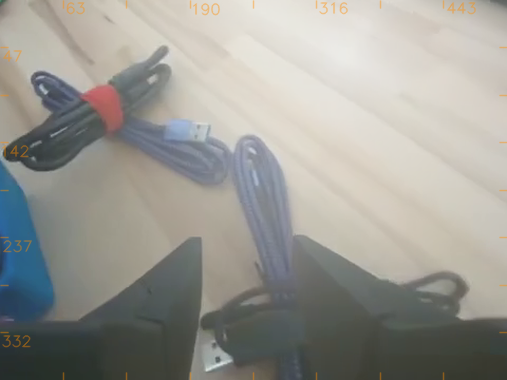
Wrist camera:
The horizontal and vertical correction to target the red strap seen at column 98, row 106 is 8.2 centimeters left and 3.2 centimeters up.
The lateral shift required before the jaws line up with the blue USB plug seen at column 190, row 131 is 2.7 centimeters left.
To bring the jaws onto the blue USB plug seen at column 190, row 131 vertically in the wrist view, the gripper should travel 1.7 centimeters up.
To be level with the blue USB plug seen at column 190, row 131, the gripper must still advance 11.1 centimeters.
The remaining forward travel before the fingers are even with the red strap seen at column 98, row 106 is 11.3 centimeters.
